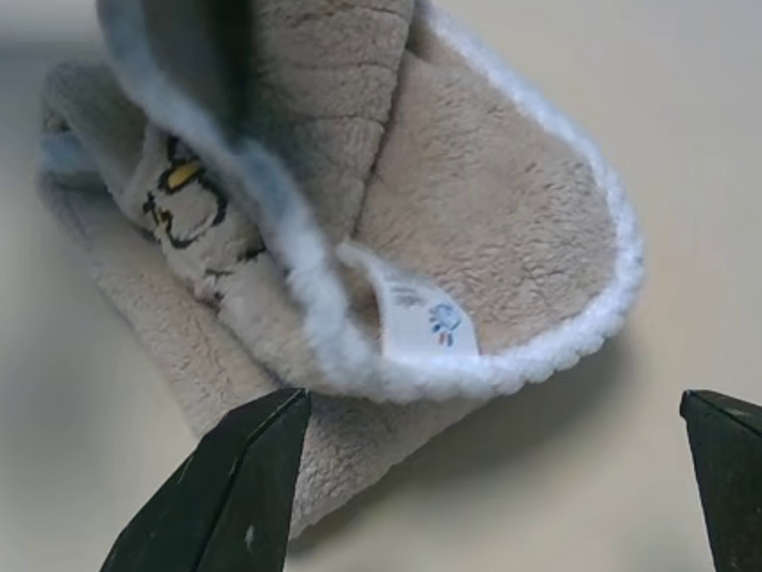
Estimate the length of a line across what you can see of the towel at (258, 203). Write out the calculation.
Real span ≈ 12.3 cm
Opposite edges: (112, 301), (489, 51)
Span in pixels = √((489 − 112)² + (301 − 51)²) = 452 px
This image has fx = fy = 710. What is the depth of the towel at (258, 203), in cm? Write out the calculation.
Depth = focal length × real span / span in pixels = 710 × 12.3 / 452 = 19.3 cm
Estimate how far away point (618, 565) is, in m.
0.167
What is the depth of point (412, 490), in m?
0.168
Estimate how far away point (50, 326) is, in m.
0.173
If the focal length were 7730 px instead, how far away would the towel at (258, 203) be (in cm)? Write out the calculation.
Depth = focal length × real span / span in pixels = 7730 × 12.3 / 452 = 210.4 cm
